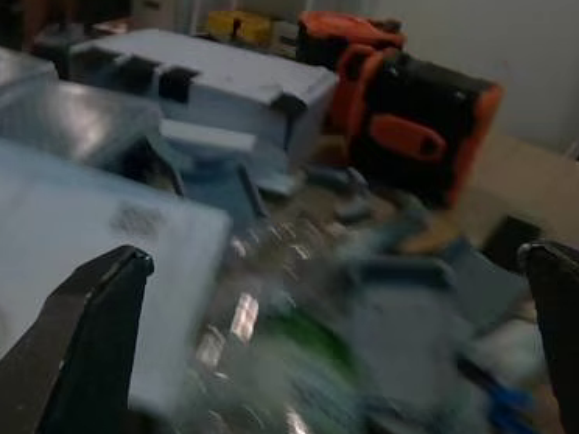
(1) How far back from the lens is point [505, 346]? Give it in cm. A rough figure will do. Write numbers in words.
Solution: twenty-nine centimetres
(2) Please tell me the depth of the bottle at pixel [270, 419] as seen from the camera. Give it in cm. A rough figure will do. Write numbers in words.
Solution: twenty centimetres
(3) Determine whether point [505, 335] is positioned at a distance of less than 60 centimetres from the camera.
Solution: yes
(4) Give an estimate of the distance between point [147, 66] and the bottle at pixel [270, 419]. Give it in cm. A rough figure will do. Write numbers in words.
Solution: thirty-two centimetres
(5) For this photo, is point [147, 66] or point [173, 182] closer to the camera?
Solution: point [173, 182]
(6) How far is point [168, 122] from where the picture was taken? Give it in cm. A rough figure will do. Write numbers in words.
Solution: forty-three centimetres
(7) How far is point [340, 330] from where the picture was taken? Give it in cm. A rough figure will do. Write numbers in words.
Solution: twenty-seven centimetres
